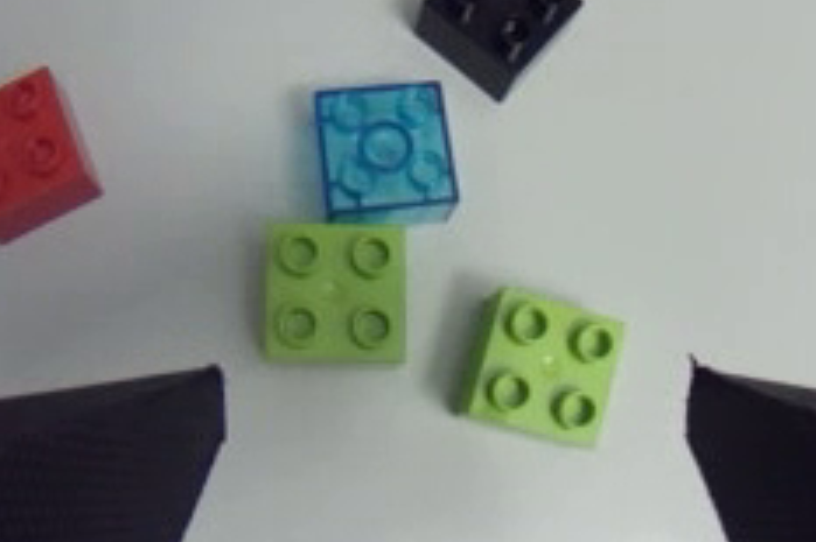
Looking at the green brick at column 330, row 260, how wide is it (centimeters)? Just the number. 3.0
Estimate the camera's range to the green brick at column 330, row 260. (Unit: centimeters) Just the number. 17.5
